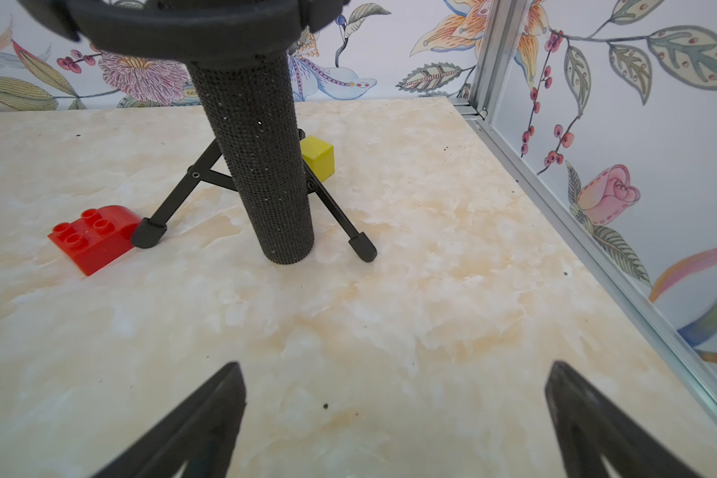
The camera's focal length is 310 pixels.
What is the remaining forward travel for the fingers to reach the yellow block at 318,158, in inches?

8.4

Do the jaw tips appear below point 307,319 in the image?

yes

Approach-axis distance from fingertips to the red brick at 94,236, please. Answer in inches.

4.6

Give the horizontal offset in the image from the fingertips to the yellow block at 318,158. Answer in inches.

left 2.9

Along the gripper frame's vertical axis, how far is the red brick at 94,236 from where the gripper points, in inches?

down 0.9

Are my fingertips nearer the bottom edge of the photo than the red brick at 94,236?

yes

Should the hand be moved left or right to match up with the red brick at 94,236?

left

